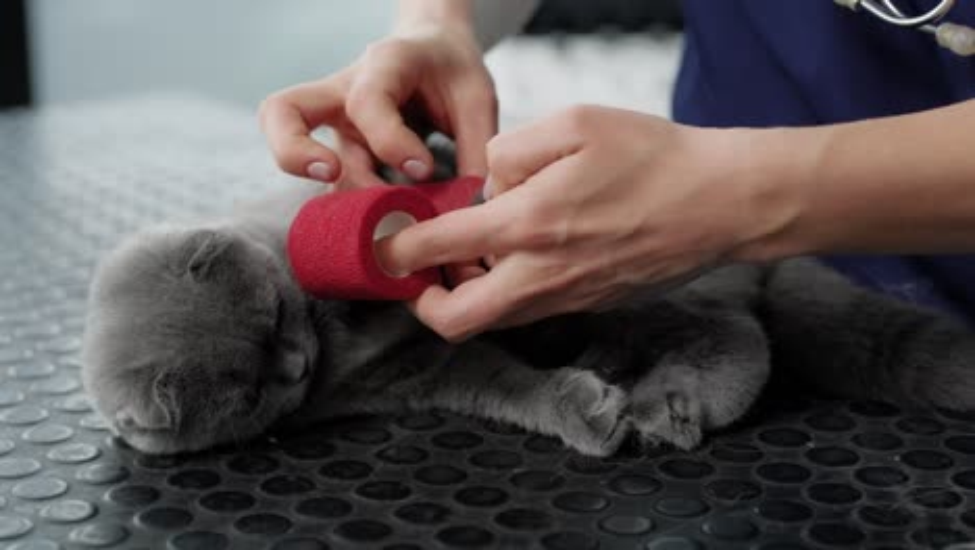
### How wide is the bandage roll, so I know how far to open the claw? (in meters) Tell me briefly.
Close to 0.045 m.

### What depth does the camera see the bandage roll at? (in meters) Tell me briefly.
Looks like 0.830 m.

